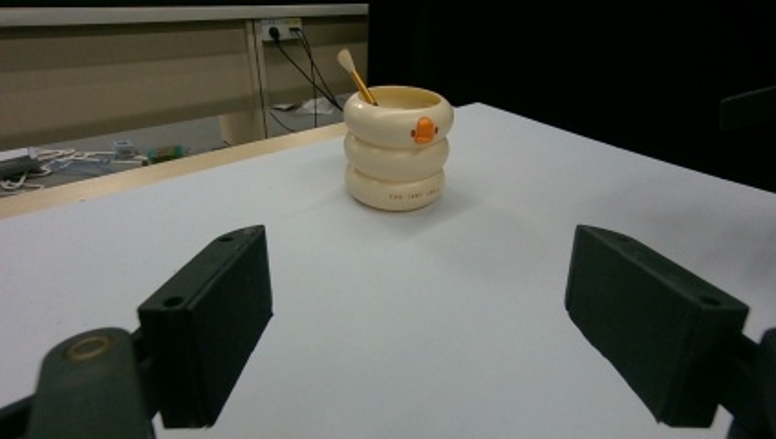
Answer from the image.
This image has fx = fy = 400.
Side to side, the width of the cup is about 10 centimeters.
